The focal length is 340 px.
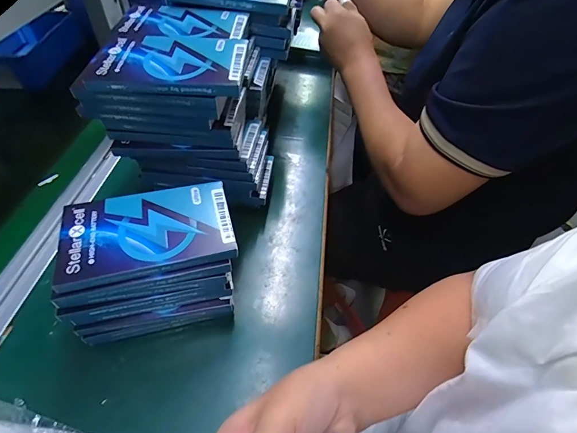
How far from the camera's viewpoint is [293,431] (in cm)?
20.2

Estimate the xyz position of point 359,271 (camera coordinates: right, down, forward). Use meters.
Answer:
(0.140, 0.107, 0.672)

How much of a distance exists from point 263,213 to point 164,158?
13.4 cm

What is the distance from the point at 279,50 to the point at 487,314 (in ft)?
1.186

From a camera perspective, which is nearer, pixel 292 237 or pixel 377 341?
pixel 377 341

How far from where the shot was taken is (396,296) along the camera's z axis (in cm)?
67.9

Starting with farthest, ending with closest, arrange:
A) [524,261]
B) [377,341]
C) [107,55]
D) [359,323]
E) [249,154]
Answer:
[359,323] > [249,154] > [107,55] > [377,341] > [524,261]

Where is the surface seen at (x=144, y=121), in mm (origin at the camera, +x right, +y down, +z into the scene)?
(-142, -94, 336)

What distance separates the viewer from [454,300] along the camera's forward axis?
1.002ft

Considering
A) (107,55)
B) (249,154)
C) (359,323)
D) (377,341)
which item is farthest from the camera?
(359,323)

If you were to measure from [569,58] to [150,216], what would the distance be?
389 millimetres

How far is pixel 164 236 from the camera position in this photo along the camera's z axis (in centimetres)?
27.4

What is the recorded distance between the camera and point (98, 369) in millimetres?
307

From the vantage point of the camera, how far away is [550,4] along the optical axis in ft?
0.952

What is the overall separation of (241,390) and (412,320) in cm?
16.1

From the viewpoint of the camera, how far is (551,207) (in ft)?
1.451

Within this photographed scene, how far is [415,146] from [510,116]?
0.325 feet

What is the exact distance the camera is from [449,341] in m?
0.270

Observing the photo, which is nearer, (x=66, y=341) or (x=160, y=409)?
(x=160, y=409)

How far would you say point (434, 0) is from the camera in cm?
60.0

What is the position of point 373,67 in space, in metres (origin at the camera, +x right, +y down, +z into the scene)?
(0.124, -0.215, 0.495)

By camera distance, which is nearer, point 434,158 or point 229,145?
point 229,145

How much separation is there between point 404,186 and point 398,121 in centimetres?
9.1
